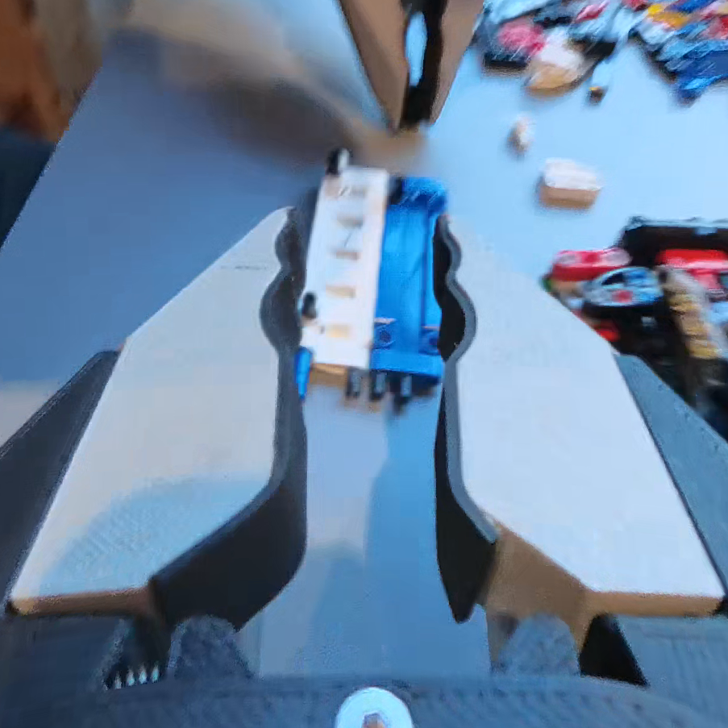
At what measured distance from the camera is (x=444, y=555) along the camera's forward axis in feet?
0.273

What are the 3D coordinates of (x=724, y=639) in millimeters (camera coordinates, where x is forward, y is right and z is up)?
(63, 33, -25)

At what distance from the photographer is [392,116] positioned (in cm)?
26.0

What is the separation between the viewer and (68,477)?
0.078m

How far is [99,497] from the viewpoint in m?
0.075

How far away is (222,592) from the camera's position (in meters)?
0.072

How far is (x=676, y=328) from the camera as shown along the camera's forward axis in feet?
0.634

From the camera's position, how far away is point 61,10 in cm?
93.5

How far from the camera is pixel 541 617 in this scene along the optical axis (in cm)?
6.4

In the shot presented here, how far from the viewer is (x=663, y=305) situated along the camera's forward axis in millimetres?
197
